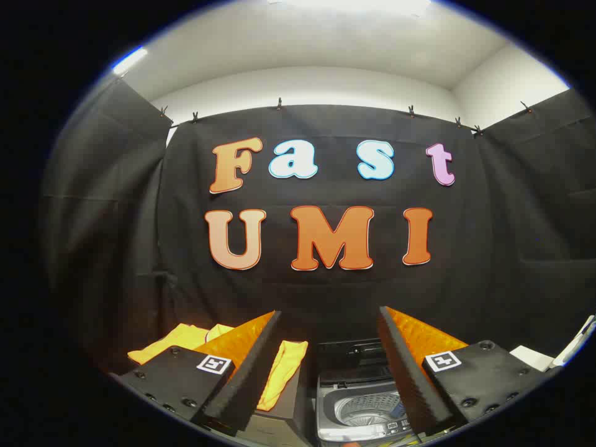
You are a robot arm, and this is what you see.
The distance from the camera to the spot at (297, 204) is 94.1 cm.
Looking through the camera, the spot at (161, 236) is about 91.4 cm away.
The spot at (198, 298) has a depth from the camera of 94.0 cm.
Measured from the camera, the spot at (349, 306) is 85.3 cm away.
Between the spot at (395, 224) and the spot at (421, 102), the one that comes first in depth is the spot at (395, 224).
